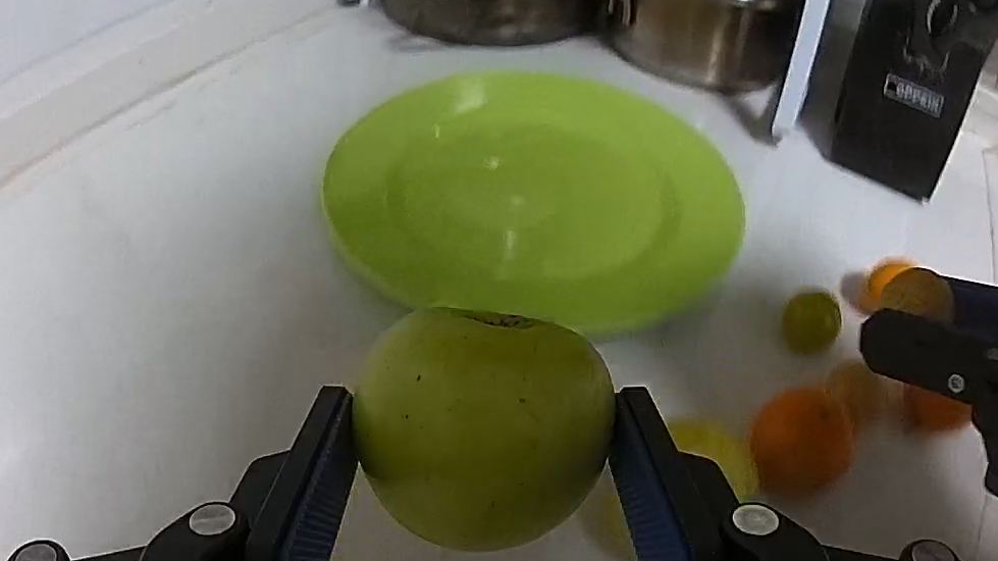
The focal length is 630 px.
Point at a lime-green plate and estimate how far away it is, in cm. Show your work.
Position in the image: (537, 195)
Edge pixels: (326, 167), (743, 229)
Size in the image = √((743 - 326)² + (229 - 167)²) = 422 px
True size ≈ 21.8 cm
Depth = focal length · true size / size in the image = 630 · 21.8 / 422 = 32.5 cm
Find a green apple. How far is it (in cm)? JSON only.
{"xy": [480, 415], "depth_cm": 9.5}
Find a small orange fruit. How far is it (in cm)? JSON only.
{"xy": [803, 434], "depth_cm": 19.5}
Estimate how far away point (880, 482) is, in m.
0.210
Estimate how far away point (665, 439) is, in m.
0.093
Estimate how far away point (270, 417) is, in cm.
23.3
